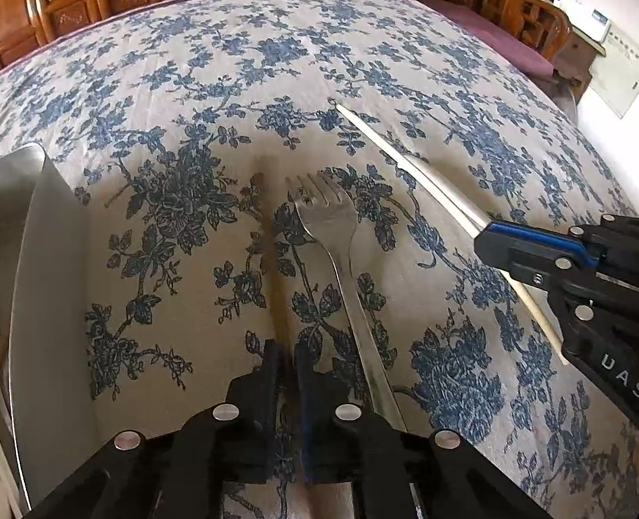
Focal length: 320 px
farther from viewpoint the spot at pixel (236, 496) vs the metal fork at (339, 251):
the metal fork at (339, 251)
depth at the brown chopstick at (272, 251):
0.15 metres
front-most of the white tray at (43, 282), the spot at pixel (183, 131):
the white tray at (43, 282)
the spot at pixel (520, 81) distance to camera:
0.32 metres
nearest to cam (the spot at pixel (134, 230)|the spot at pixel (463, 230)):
the spot at pixel (134, 230)
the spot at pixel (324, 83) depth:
0.23 metres
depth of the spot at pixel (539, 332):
0.15 metres
